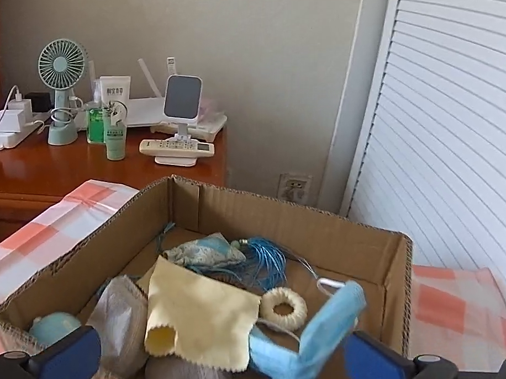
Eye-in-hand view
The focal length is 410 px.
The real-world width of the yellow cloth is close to 0.076 m.
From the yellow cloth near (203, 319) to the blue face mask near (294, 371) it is 0.084 m.
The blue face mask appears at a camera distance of 0.241 m.
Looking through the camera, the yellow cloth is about 0.297 m away.
